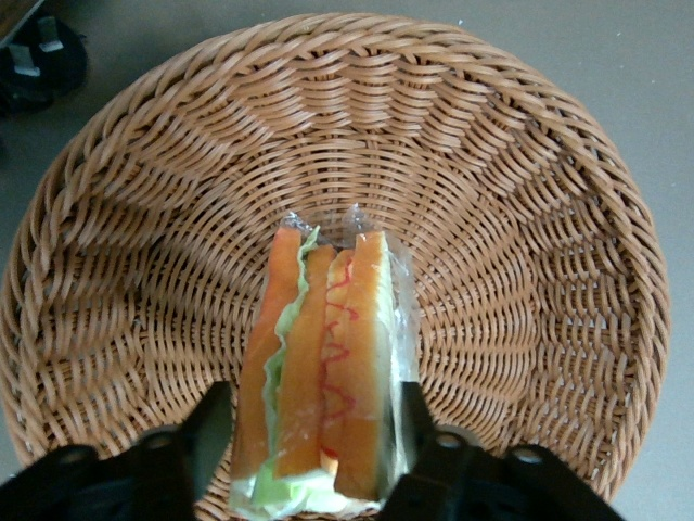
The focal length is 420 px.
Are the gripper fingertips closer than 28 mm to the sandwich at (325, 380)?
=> no
